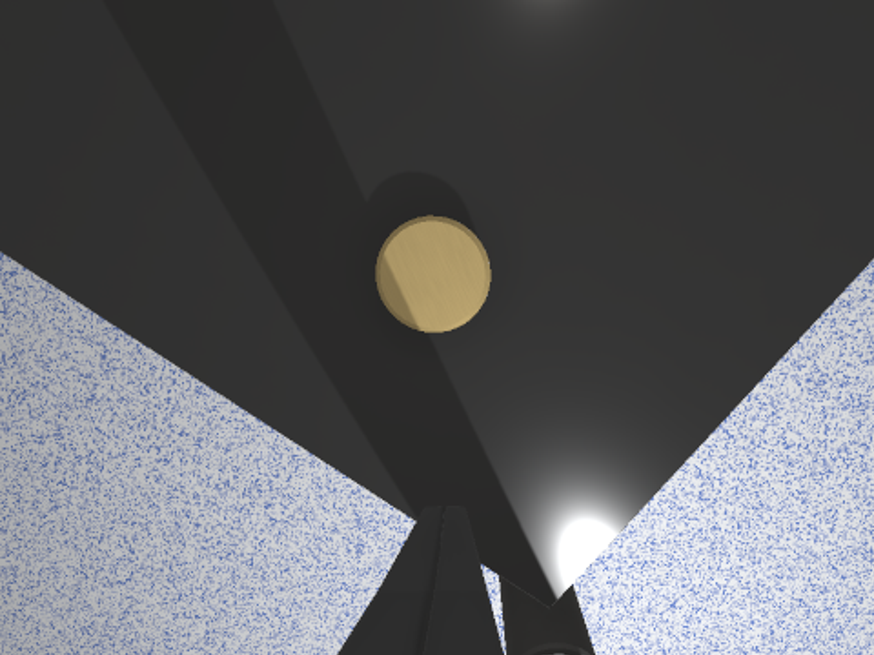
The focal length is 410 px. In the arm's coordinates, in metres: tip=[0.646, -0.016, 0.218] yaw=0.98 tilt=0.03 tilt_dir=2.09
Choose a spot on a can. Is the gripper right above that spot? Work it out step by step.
Can: pixel (432, 273)
Spot straight below the gripper: (461, 350)
Error right in the image ≈ -0.019 m
Error up in the image ≈ 0.064 m
Image right, in the arm's axes = (cos(yaw), sin(yaw)) = (cos(0.98), sin(0.98)) = (0.557, 0.830)
Image up, in the arm's axes = (-sin(yaw), cos(yaw)) = (-0.830, 0.557)
Move = error right × image right + error up × image up = -0.019 × (0.557, 0.830) + 0.064 × (-0.830, 0.557) = (-0.064, 0.020) m
Target = tip + move = (0.646, -0.016) + (-0.064, 0.020) = (0.582, 0.004) m
Length of the move = √((-0.064)² + 0.020²) = 0.067 m
Lined up (within 0.02 m)? 0.067 ≥ 0.02, so no
